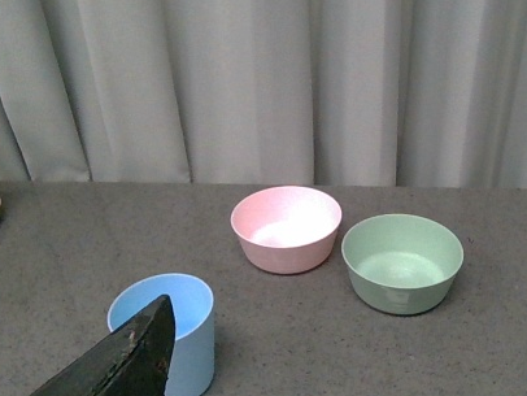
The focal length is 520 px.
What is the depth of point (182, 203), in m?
0.678
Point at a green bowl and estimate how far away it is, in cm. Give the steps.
Location: (404, 259)
Endpoints: (347, 264), (460, 264)
Apparent span = 460 − 347 = 113 px
Physical span ≈ 11.2 cm
Depth = focal length × physical span / apparent span = 520 × 11.2 / 113 = 51.5 cm
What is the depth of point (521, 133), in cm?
71.9
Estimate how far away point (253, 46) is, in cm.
60.8
